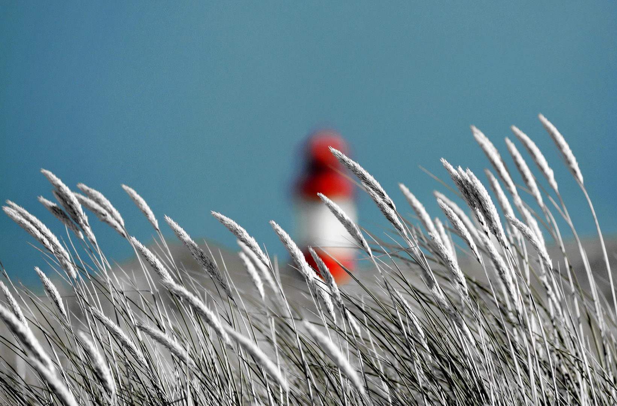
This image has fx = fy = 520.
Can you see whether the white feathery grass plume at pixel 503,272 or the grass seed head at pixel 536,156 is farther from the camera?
Of the two, the white feathery grass plume at pixel 503,272 and the grass seed head at pixel 536,156, the farther is the grass seed head.
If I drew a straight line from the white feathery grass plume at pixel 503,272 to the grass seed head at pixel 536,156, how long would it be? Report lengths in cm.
The estimated distance from the grass seed head at pixel 536,156 to the white feathery grass plume at pixel 503,272 is 42.1 cm.
